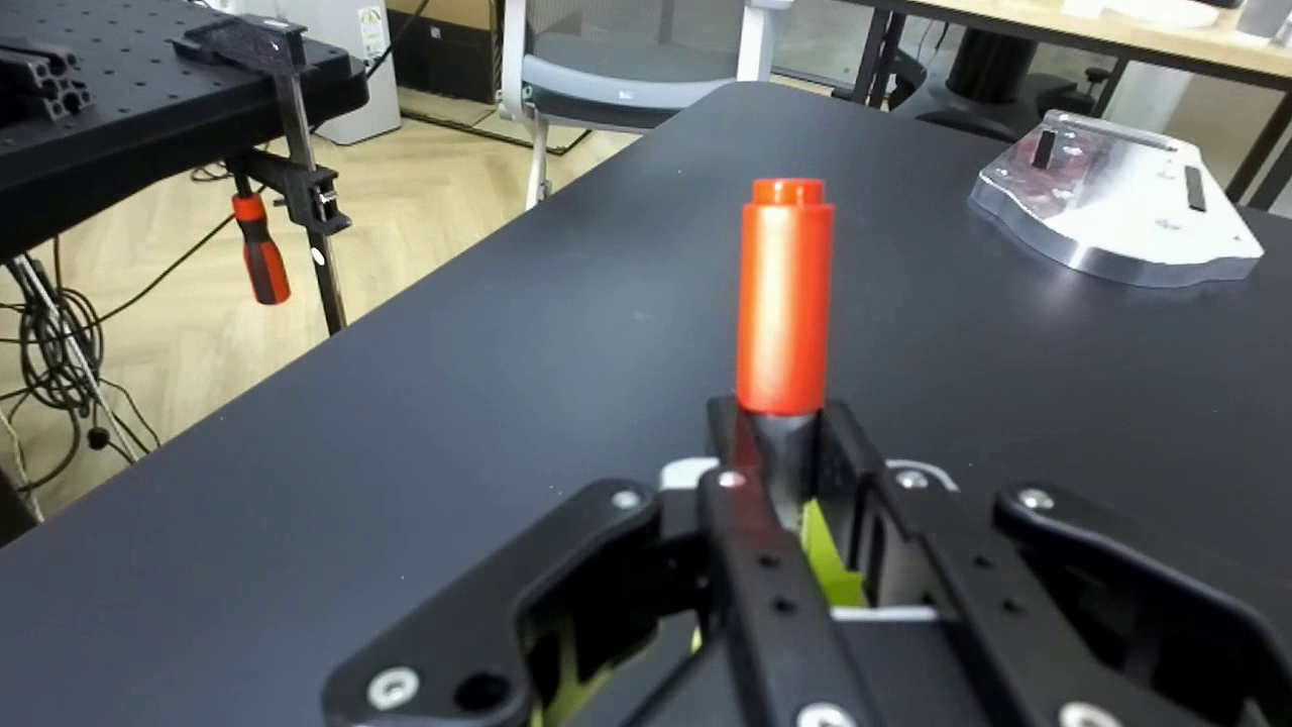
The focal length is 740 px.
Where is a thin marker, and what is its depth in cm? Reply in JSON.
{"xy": [786, 307], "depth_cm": 15.5}
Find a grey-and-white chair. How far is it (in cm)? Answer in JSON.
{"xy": [635, 80], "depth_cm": 138.1}
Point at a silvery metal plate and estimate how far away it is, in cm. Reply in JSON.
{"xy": [1125, 203], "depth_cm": 54.5}
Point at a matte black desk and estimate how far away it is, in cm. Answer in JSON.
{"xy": [485, 405], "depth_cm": 33.5}
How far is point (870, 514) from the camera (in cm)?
13.2
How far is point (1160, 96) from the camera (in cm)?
208.1
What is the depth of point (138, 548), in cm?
26.2
